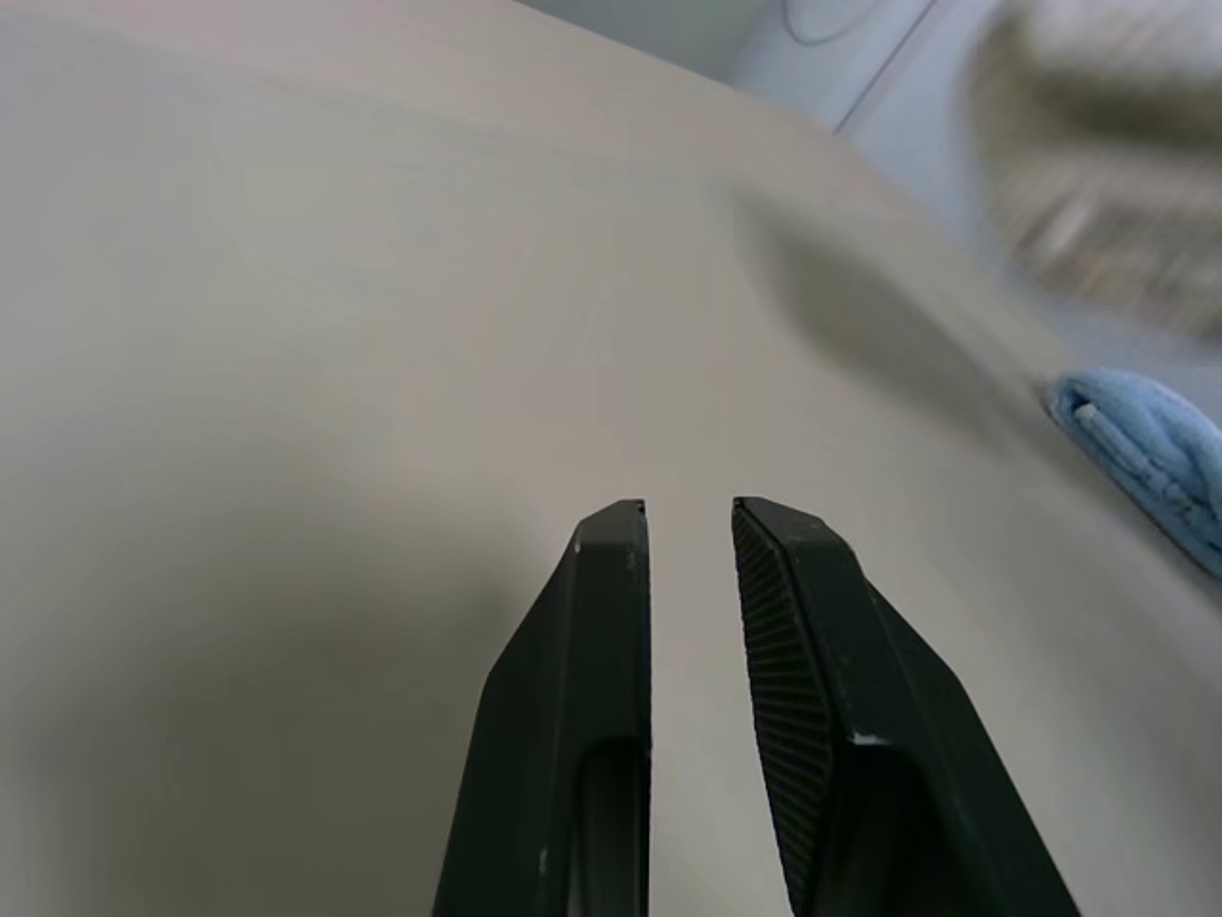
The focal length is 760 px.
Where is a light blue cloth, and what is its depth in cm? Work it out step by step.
Location: (1146, 449)
Edges: (1125, 492), (1204, 414)
Span in the image = sqrt((1204 - 1125)^2 + (492 - 414)^2) = 111 px
Real span: about 5.8 cm
Distance = focal length * real span / span in the image = 760 * 5.8 / 111 = 39.7 cm
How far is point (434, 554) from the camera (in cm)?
15.3
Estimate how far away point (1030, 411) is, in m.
0.437
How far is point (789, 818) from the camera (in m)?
0.069
